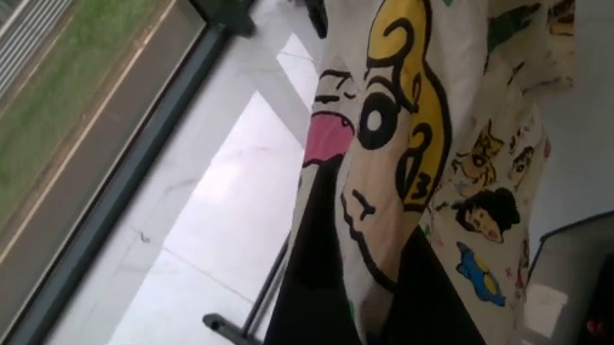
**Question:** Check which of pixel (245,334) and pixel (568,293) is farther from the camera.
**Answer:** pixel (245,334)

**Question:** How far is pixel (23,11) from where the picture was taken (centimetres)? Digits only.
**Answer:** 98.9

**Question:** Need the farther of pixel (27,125) and pixel (142,271) from the camera.
**Answer:** pixel (142,271)

**Question:** What's the z-distance of pixel (36,339) from the camera (centimetres)? Digits only.
**Answer:** 118.6

